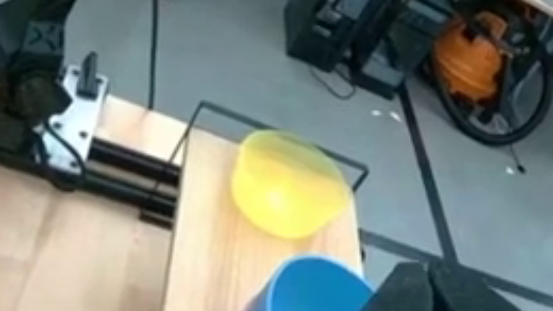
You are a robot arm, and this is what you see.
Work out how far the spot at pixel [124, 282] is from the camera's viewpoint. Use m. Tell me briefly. Its depth is about 0.74 m.
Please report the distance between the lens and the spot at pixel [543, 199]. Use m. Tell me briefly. Looks like 3.27 m.
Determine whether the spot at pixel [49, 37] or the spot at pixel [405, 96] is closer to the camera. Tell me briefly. Looks like the spot at pixel [49, 37].
